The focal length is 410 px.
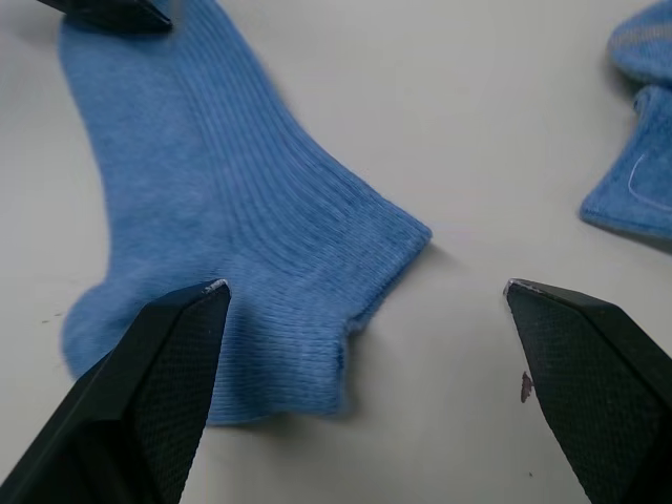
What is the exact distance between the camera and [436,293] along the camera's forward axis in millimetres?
106

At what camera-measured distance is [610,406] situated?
6.5 cm

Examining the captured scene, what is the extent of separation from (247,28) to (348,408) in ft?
0.54

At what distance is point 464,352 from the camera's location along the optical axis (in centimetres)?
9.9

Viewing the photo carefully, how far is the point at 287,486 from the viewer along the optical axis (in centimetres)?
8.7

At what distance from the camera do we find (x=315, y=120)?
0.14 meters

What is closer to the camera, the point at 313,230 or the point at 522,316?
the point at 522,316

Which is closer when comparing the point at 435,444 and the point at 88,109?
the point at 435,444

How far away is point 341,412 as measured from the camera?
0.10 meters

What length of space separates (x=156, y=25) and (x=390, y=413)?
0.624 ft

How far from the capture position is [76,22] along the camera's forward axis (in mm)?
191

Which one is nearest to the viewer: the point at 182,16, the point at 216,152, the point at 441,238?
the point at 441,238

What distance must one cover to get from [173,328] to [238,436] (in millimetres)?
38

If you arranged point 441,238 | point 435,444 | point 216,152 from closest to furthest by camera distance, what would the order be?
1. point 435,444
2. point 441,238
3. point 216,152

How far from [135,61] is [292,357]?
0.15 meters

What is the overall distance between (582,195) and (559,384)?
6.5 cm

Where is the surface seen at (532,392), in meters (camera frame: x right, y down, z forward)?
(0.045, 0.032, 0.091)

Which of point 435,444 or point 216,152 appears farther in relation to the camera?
point 216,152

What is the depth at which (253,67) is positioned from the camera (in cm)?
15.6

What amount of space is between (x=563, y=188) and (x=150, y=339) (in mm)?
117

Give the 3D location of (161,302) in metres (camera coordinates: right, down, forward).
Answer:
(-0.032, 0.010, 0.076)

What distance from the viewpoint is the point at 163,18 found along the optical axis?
184mm

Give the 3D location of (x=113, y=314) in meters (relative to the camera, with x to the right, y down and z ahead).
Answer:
(-0.057, 0.016, 0.105)
